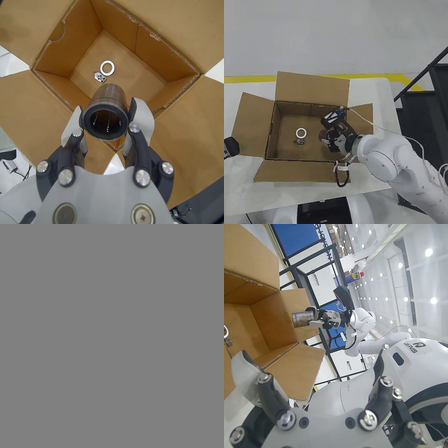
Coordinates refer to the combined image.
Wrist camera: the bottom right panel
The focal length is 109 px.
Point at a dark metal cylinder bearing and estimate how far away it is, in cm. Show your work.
Position in the image: (301, 320)
Opposite edges: (292, 320), (313, 317)
Size in the image = √((313 − 292)² + (320 − 317)²) = 21 px
Physical size ≈ 6.9 cm
Depth = focal length × physical size / size in the image = 109 × 6.9 / 21 = 35.8 cm
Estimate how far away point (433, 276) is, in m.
3.238
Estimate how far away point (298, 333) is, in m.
0.485
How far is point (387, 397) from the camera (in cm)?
7.1
